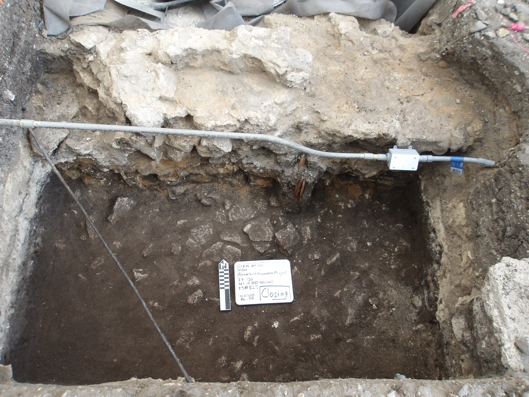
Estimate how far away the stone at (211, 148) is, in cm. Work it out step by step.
Opposite edges: (195, 147), (232, 148)
Real size ≈ 16.8 cm
Size in pixels = √((232 - 195)² + (148 - 147)²) = 37 px
Focal length ≈ 410 px
Distance = focal length · real size / size in pixels = 410 · 16.8 / 37 = 186.2 cm
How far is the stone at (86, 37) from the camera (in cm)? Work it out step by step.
Opposite edges: (75, 45), (106, 27)
Real size ≈ 17.0 cm
Size in pixels = √((106 - 75)² + (45 - 27)²) = 36 px
Distance = focal length · real size / size in pixels = 410 · 17.0 / 36 = 193.6 cm
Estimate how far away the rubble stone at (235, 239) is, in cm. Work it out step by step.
Opposite edges: (219, 234), (247, 244)
Real size ≈ 15.7 cm
Size in pixels = √((247 - 219)² + (244 - 234)²) = 30 px
Distance = focal length · real size / size in pixels = 410 · 15.7 / 30 = 214.6 cm
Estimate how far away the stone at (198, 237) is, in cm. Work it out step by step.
Opposite edges: (210, 223), (190, 248)
Real size ≈ 16.3 cm
Size in pixels = √((210 - 190)² + (248 - 223)²) = 32 px
Distance = focal length · real size / size in pixels = 410 · 16.3 / 32 = 208.8 cm
